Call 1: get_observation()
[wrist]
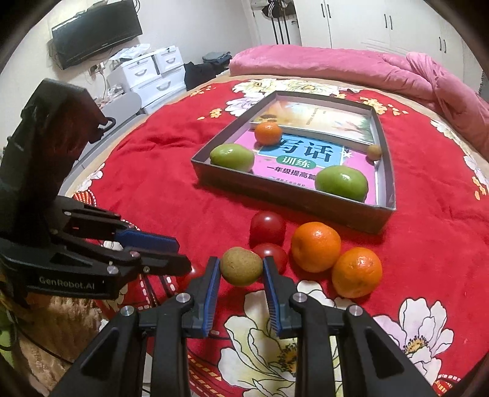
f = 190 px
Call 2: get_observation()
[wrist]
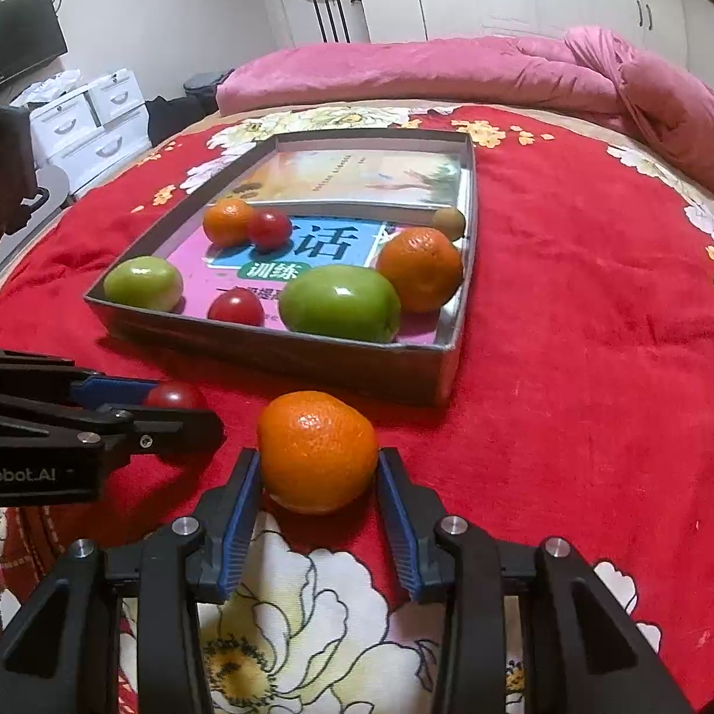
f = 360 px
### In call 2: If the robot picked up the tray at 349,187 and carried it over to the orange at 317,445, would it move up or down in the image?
Down.

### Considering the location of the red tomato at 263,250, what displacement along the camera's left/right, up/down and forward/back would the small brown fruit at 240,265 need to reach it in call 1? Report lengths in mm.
18 millimetres right, 2 millimetres up and 39 millimetres forward.

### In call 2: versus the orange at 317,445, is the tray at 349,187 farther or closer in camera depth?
Farther.

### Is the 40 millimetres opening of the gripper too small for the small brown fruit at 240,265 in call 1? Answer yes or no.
No.

